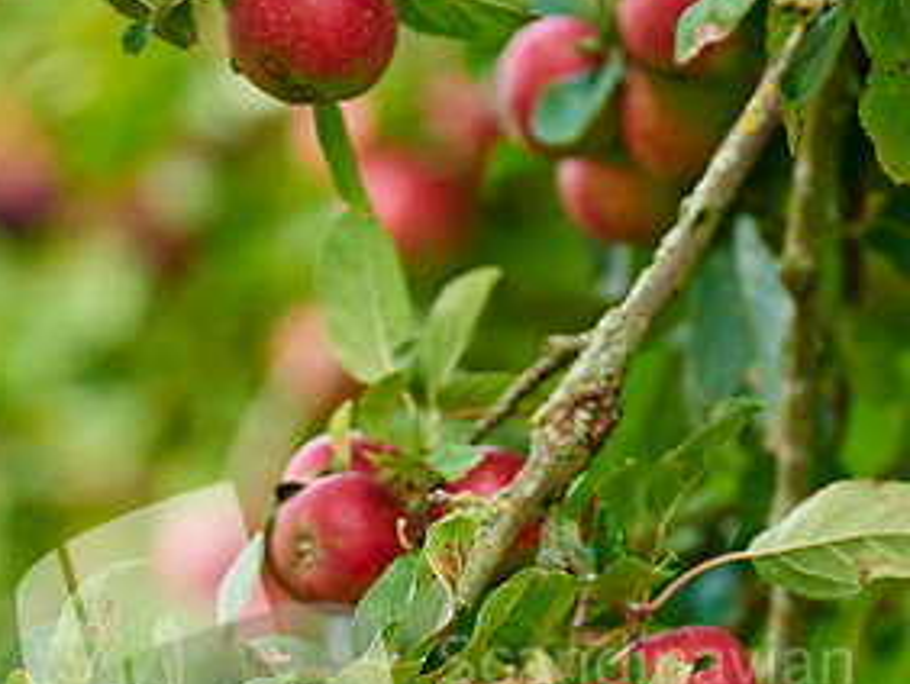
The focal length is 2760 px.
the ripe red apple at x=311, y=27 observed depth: 94.5 cm.
